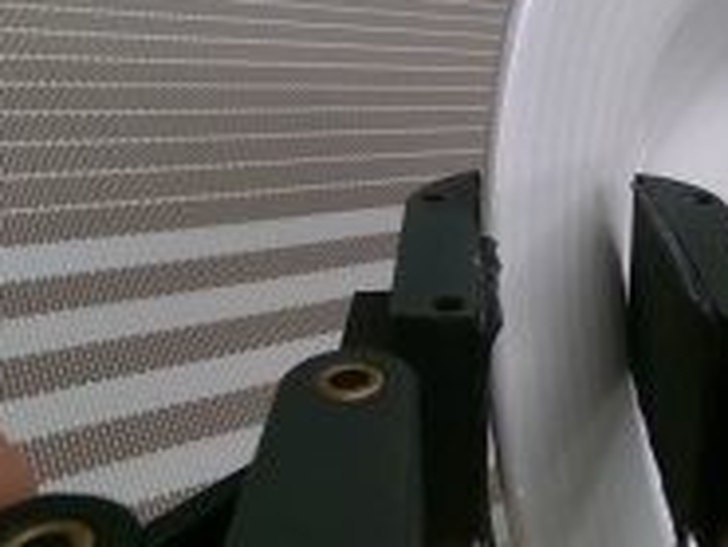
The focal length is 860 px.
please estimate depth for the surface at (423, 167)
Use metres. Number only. 0.344
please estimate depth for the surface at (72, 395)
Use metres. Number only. 0.230
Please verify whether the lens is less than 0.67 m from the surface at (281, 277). Yep
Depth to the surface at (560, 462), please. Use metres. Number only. 0.088
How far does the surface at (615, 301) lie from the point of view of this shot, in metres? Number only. 0.098
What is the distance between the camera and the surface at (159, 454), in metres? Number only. 0.230
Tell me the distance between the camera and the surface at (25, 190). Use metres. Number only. 0.261
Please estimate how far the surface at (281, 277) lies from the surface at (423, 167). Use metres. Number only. 0.092
